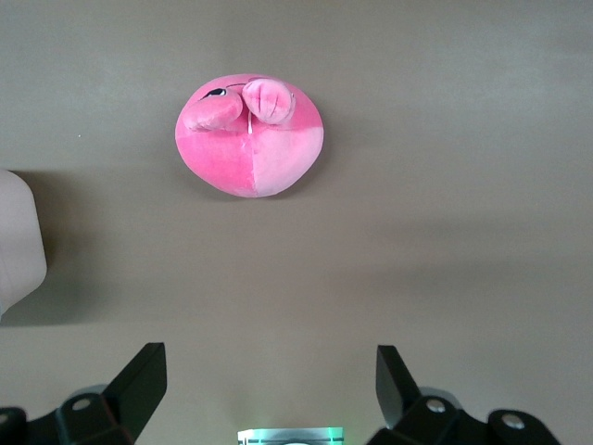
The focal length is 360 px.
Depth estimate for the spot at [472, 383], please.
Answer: It's roughly 63.3 centimetres from the lens.
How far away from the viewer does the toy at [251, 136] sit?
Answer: Depth: 39.4 centimetres.
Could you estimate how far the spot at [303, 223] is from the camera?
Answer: Approximately 56.4 centimetres.
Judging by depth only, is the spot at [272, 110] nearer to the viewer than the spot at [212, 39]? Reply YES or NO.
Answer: YES
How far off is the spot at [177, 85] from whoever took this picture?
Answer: Its depth is about 51.5 centimetres.
